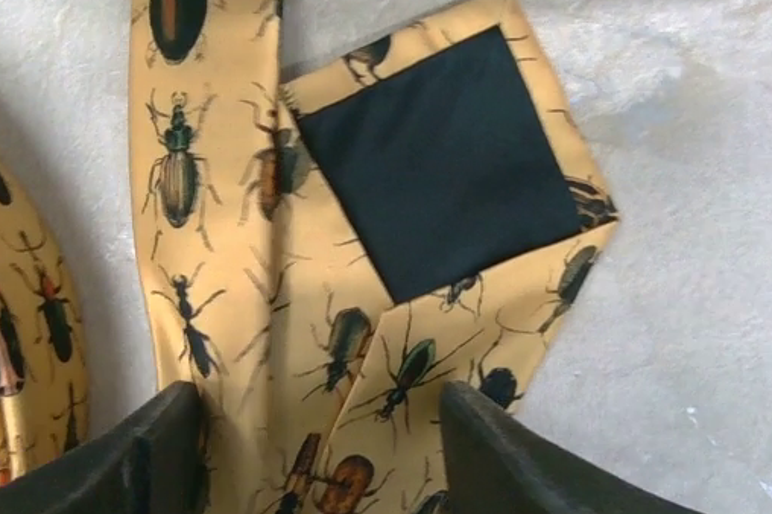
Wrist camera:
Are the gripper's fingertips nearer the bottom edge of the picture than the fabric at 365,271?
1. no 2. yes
2. yes

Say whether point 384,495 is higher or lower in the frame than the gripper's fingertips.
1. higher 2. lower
2. lower

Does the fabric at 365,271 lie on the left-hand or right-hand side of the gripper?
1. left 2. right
2. right

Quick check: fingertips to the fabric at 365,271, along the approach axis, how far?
0.022m

